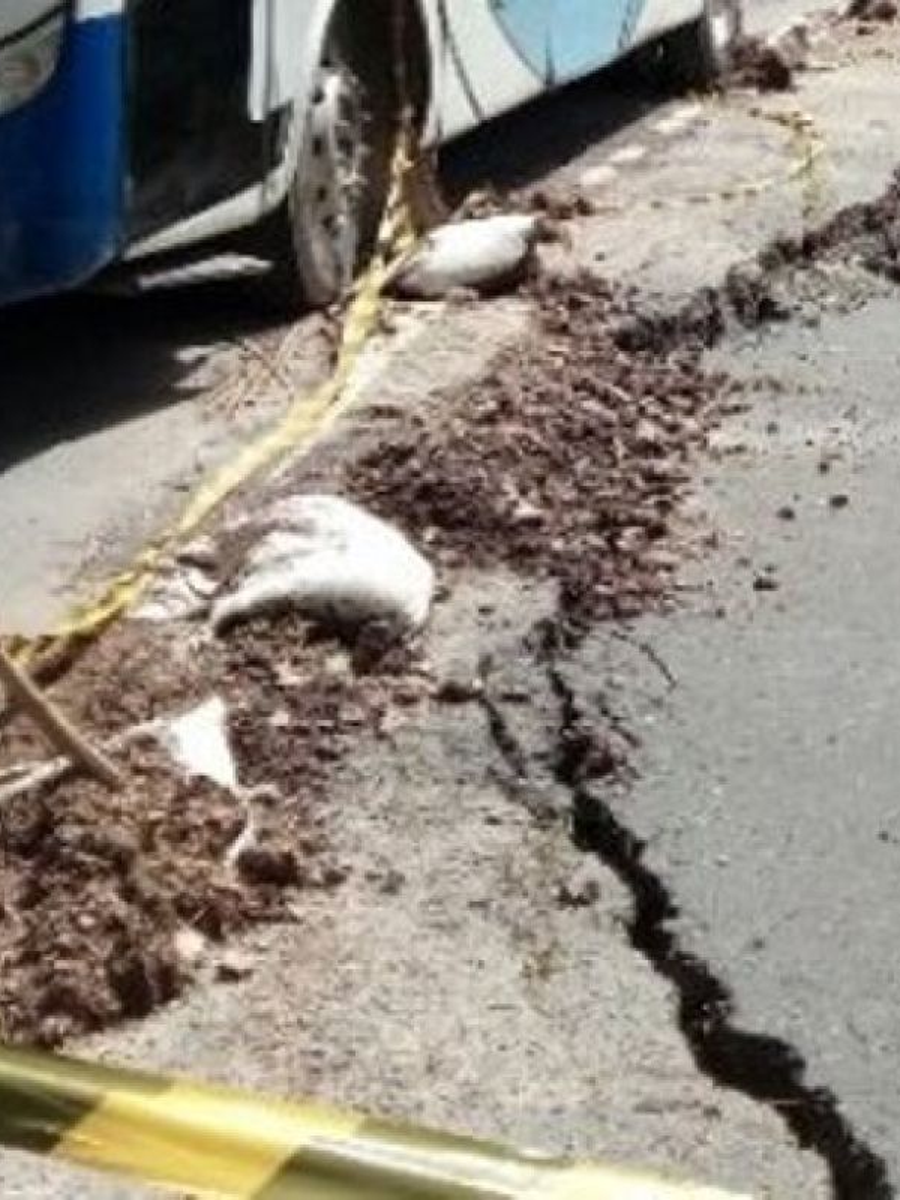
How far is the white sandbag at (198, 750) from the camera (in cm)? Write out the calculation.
Opposite edges: (218, 695), (218, 785)
Real size ≈ 16.0 cm
Size in the image = 785 - 695 = 90 px
Focal length ≈ 3330 px
Distance from the camera = focal length × real size / size in the image = 3330 × 16.0 / 90 = 592.0 cm
